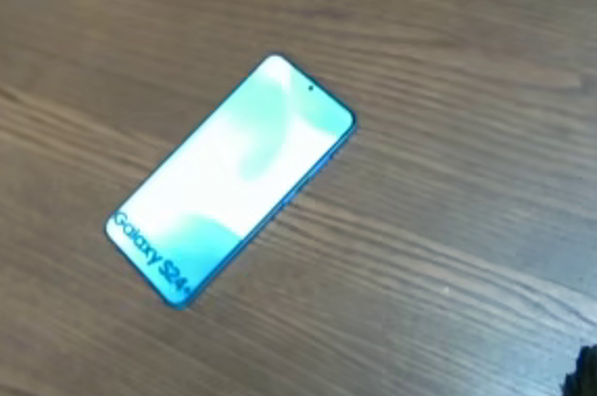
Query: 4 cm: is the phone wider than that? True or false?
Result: true
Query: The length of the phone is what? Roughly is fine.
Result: 16 cm or so.
